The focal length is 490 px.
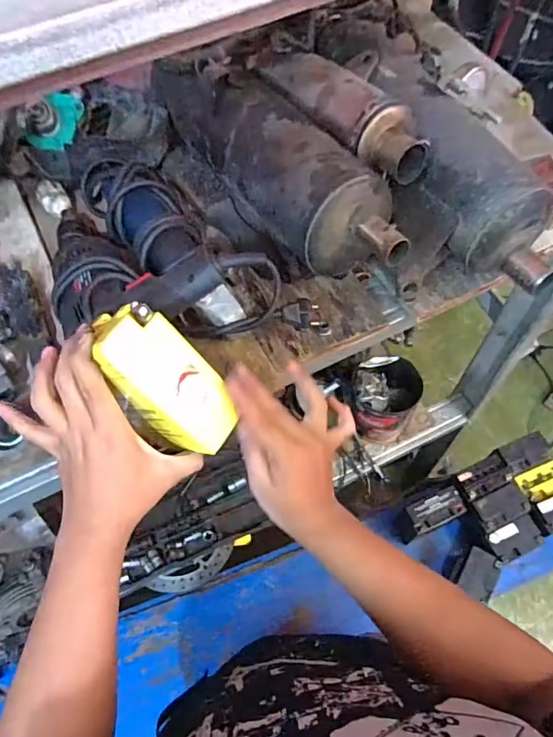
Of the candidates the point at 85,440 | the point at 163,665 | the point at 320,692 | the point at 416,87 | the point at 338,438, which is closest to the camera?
the point at 320,692

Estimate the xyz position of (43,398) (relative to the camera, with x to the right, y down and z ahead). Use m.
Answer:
(-0.189, 0.028, 0.405)

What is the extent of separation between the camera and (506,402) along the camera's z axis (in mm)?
1628

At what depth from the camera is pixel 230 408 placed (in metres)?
0.436

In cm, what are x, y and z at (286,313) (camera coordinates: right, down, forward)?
(1.0, -5.4, 54.3)

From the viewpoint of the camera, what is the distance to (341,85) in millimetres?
608

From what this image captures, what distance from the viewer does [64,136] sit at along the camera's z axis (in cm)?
72.0

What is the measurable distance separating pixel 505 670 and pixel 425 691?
0.091 m

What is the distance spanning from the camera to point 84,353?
386mm

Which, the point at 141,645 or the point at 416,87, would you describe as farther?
the point at 141,645

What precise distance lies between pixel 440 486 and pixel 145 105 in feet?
2.752

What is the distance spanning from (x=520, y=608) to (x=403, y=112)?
136.2 centimetres

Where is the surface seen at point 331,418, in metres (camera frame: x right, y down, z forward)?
(0.054, 0.052, 0.485)

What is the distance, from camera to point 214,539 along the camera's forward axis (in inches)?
39.00

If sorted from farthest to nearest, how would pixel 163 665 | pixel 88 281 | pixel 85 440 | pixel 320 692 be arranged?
pixel 163 665, pixel 88 281, pixel 85 440, pixel 320 692

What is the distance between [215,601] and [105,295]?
71.8 cm

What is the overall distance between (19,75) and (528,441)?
1.039 metres

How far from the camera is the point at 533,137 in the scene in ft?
2.370

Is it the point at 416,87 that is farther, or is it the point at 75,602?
the point at 416,87

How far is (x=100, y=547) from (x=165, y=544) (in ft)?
2.073

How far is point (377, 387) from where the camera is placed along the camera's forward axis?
101.0 centimetres

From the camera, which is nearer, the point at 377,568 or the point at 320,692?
the point at 320,692

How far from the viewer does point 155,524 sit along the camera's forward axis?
980 millimetres
